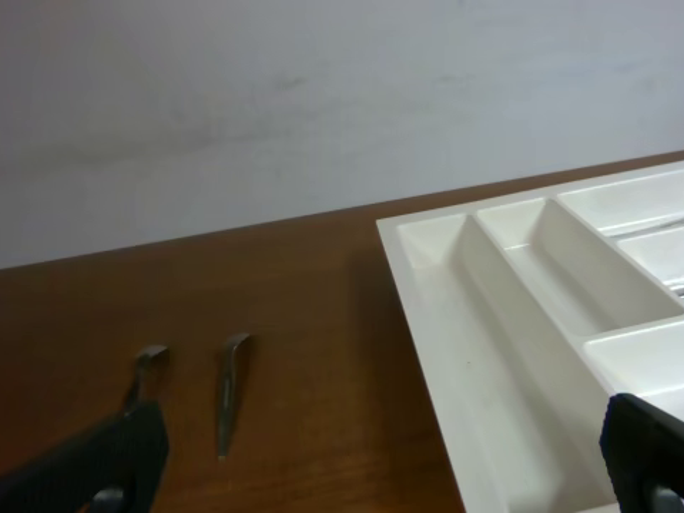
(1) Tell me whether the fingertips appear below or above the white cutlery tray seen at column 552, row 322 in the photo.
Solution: The fingertips appear below the white cutlery tray seen at column 552, row 322 in the photo.
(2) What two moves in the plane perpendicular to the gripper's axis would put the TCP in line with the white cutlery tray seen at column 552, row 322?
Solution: You'd move 10.5 cm to the right and 9.5 cm down.
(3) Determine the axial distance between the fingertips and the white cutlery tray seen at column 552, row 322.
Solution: 17.6 cm from the fingertips.
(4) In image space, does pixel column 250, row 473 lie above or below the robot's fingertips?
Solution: Pixel column 250, row 473 appears below the robot's fingertips in the photo.
